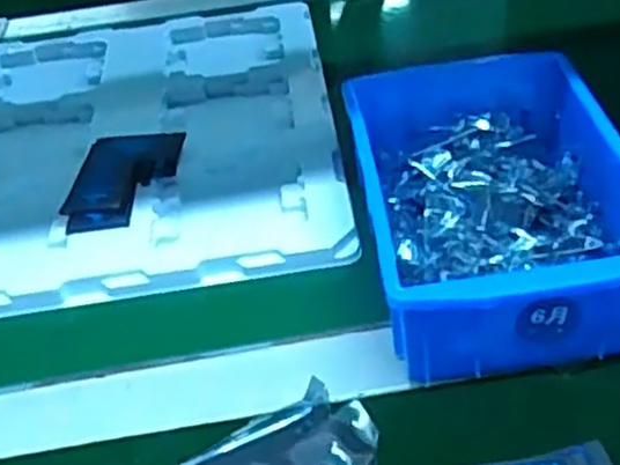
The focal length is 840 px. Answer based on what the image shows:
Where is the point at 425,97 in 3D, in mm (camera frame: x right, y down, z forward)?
(68, -80, 497)

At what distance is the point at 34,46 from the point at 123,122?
167 millimetres

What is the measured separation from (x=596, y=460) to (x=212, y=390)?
18.0 centimetres

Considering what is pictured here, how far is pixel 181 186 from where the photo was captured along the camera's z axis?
0.532m

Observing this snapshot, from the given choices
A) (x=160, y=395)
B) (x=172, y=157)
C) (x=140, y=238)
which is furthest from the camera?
(x=172, y=157)

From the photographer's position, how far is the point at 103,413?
0.402 metres

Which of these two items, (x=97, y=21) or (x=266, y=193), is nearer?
(x=266, y=193)

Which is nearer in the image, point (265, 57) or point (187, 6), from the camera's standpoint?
point (265, 57)

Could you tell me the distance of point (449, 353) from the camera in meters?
0.373

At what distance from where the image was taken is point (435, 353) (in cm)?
37.1

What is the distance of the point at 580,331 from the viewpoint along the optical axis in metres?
0.369

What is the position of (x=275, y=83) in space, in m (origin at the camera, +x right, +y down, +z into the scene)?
(-0.025, -0.109, 0.617)

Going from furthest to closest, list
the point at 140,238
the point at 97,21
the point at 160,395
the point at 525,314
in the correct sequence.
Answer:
the point at 97,21, the point at 140,238, the point at 160,395, the point at 525,314

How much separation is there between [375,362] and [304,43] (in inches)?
12.94

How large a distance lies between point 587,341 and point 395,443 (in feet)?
0.320

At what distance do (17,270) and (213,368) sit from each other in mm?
142

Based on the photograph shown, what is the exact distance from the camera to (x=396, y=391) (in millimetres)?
389

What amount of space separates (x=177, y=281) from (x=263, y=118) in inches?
6.27

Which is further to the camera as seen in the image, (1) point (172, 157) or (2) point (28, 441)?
(1) point (172, 157)

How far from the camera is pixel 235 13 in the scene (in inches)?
28.49

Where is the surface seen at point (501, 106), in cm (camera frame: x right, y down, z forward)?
(11.4, -7.5, 49.7)

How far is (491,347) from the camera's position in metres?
0.373

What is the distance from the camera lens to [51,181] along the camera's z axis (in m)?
0.563
